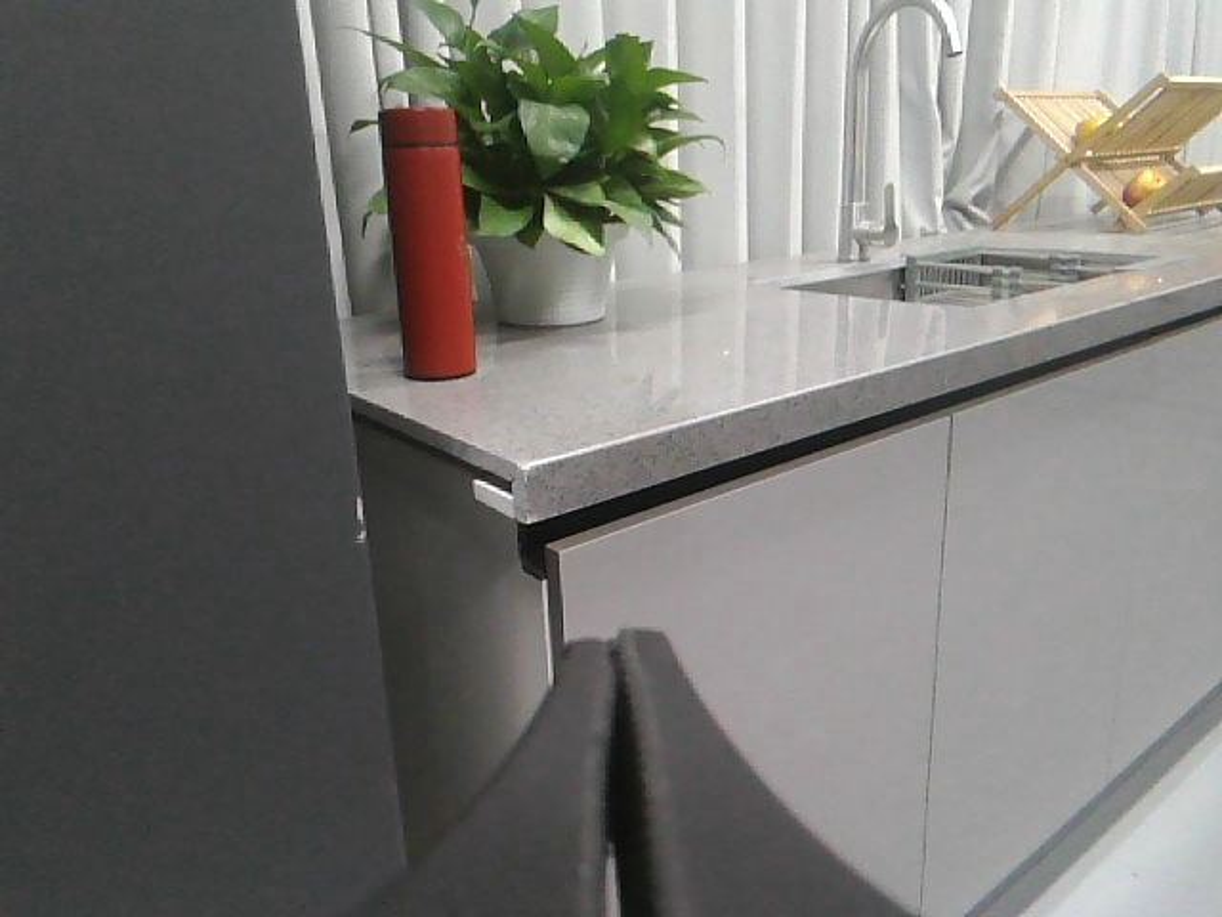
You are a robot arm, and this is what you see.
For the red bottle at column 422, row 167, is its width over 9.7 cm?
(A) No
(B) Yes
A
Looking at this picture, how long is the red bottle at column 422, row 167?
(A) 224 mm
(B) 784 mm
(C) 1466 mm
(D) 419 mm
A
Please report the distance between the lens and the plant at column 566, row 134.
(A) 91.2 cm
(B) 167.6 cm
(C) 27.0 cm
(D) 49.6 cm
A
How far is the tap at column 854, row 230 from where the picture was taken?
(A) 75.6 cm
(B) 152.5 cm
B
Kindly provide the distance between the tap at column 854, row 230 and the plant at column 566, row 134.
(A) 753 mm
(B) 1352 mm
A
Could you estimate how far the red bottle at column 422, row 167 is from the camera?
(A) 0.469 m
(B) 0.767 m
B
